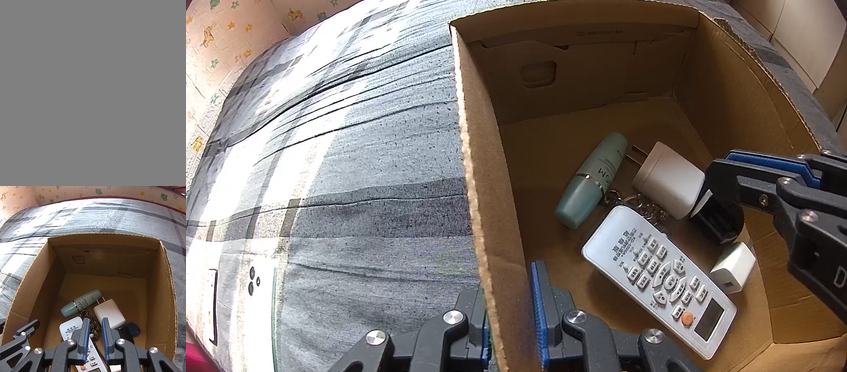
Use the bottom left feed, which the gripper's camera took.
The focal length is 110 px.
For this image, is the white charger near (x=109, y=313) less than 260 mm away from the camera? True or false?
True.
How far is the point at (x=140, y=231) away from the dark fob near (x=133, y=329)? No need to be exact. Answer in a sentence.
The distance of the point at (x=140, y=231) from the dark fob near (x=133, y=329) is about 355 mm.
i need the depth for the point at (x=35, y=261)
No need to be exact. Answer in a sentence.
The depth of the point at (x=35, y=261) is 172 mm.
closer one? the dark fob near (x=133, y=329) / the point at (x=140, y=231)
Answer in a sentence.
Between the dark fob near (x=133, y=329) and the point at (x=140, y=231), the one closer to the camera is the dark fob near (x=133, y=329).
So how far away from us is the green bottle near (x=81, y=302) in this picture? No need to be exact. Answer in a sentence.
Relative to the camera, the green bottle near (x=81, y=302) sits at a depth of 202 mm.
